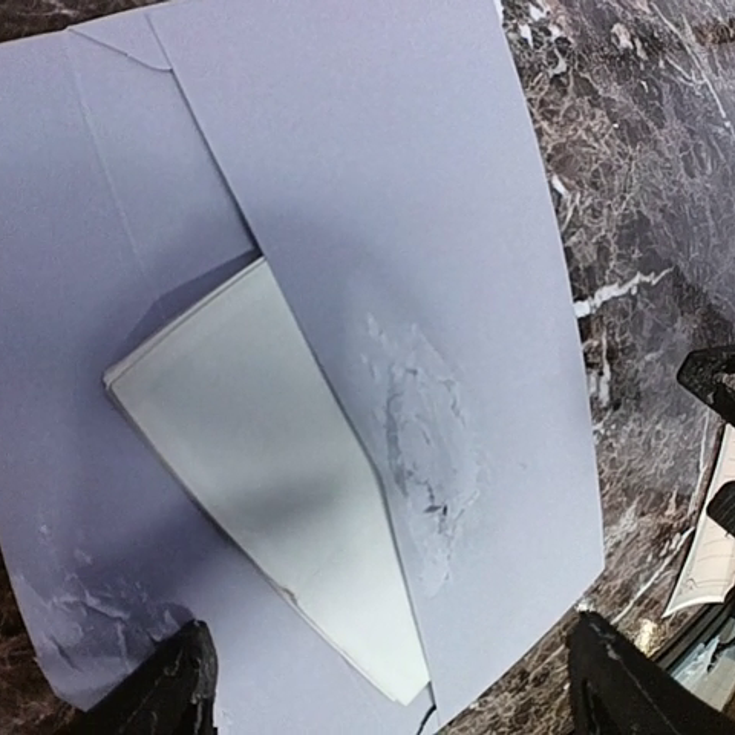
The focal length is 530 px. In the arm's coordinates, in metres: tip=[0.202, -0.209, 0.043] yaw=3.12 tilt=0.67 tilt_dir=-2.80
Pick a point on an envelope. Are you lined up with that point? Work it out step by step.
Envelope: pixel (158, 146)
Spot straight below the gripper: (313, 577)
Offset right in the image ≈ -0.027 m
Offset up in the image ≈ 0.094 m
Image right, in the arm's axes = (cos(yaw), sin(yaw)) = (cos(3.12), sin(3.12)) = (-1.000, 0.022)
Image up, in the arm's axes = (-sin(yaw), cos(yaw)) = (-0.022, -1.000)
Move = offset right × image right + offset up × image up = -0.027 × (-1.000, 0.022) + 0.094 × (-0.022, -1.000) = (0.025, -0.095) m
New position = tip + move = (0.202, -0.209) + (0.025, -0.095) = (0.227, -0.304) m
Distance to move = √(0.025² + (-0.095)²) = 0.098 m
Lined up (within 0.02 m)? 0.098 ≥ 0.02, so no
